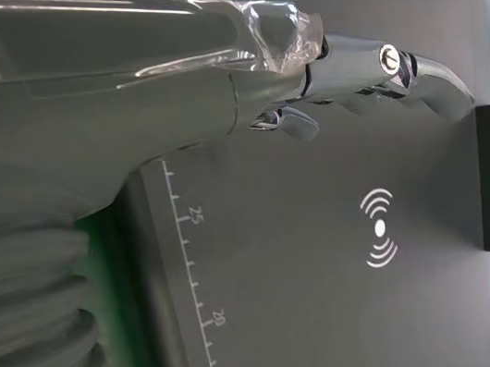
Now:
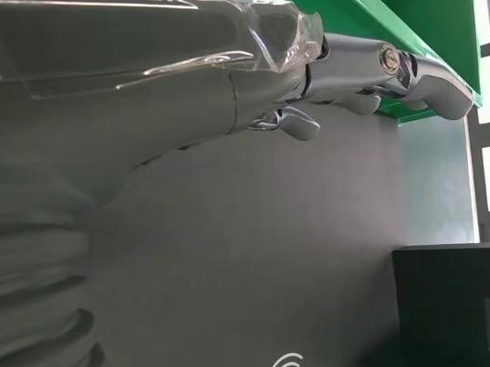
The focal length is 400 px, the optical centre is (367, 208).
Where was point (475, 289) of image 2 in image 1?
out of view
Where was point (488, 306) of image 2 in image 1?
out of view
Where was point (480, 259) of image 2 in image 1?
out of view
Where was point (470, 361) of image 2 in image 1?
out of view
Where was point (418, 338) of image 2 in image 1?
out of view
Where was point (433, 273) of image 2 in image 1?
out of view
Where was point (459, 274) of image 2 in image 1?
out of view
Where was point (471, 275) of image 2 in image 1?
out of view
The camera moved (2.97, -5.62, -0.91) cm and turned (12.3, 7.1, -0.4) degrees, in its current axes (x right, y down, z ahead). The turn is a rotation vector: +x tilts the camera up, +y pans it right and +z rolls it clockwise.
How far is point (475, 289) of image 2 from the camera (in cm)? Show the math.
Same point in image 1: out of view, so can't triangulate
Estimated depth: about 37.5 cm
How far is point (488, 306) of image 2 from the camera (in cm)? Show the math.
Same point in image 1: out of view, so can't triangulate
Estimated depth: about 36.9 cm
